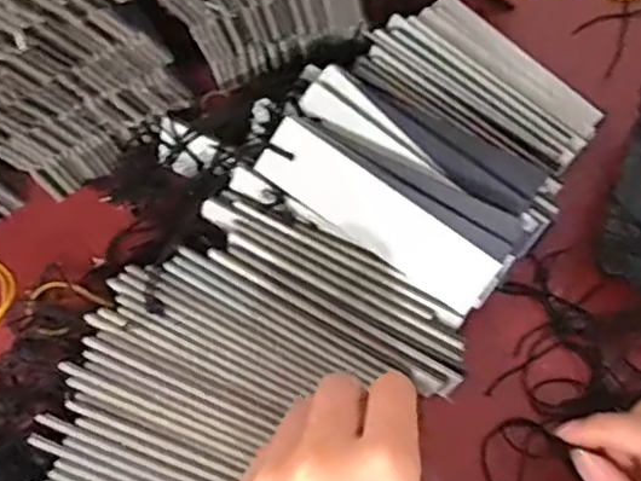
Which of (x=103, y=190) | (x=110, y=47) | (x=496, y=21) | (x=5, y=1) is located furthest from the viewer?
(x=496, y=21)

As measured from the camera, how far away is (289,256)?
0.357 meters

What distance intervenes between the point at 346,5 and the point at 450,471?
24.7cm

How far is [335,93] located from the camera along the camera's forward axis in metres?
0.366

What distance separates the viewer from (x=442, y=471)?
0.352m

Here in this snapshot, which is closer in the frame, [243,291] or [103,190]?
[243,291]

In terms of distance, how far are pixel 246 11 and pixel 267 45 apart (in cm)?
3.5

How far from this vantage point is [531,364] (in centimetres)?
37.0

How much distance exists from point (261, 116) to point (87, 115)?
87 mm

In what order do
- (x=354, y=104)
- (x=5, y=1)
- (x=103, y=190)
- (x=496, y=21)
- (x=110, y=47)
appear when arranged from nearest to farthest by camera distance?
(x=5, y=1), (x=110, y=47), (x=354, y=104), (x=103, y=190), (x=496, y=21)

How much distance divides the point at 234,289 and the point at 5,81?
13.3 cm

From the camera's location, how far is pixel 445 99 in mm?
387

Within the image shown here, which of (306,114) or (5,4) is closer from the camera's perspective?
(5,4)

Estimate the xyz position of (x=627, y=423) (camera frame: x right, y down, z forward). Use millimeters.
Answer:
(128, 76, 293)

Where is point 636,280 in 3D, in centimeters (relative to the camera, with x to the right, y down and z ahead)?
(16.5, 2.1, 36.4)

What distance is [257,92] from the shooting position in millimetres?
428

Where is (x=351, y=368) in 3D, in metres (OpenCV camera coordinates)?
(0.015, 0.060, 0.343)

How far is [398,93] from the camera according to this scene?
1.260 ft

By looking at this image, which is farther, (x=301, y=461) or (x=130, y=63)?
(x=130, y=63)

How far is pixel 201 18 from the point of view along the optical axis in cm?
36.6

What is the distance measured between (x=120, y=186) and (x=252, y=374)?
0.452 feet

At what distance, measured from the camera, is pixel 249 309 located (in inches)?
13.84

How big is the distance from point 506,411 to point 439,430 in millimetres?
35
